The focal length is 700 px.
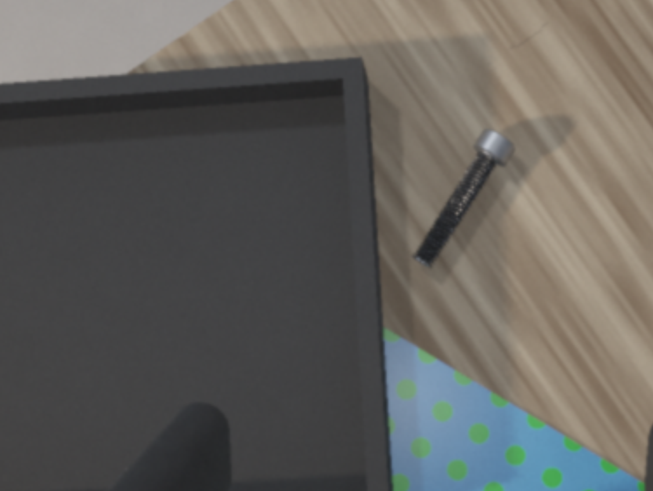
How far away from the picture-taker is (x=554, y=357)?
22.1cm

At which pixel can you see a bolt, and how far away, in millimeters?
[465,192], 222 millimeters

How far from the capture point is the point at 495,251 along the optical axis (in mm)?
228

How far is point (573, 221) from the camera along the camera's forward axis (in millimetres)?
225

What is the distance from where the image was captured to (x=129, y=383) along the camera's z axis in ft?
0.78

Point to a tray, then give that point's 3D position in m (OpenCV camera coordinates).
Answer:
(119, 302), at (-0.067, 0.019, 0.242)

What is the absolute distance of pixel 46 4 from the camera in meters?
0.98

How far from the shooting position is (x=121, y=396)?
0.784 ft

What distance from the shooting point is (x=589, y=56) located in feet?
0.75

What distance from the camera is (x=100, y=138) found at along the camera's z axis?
0.25m
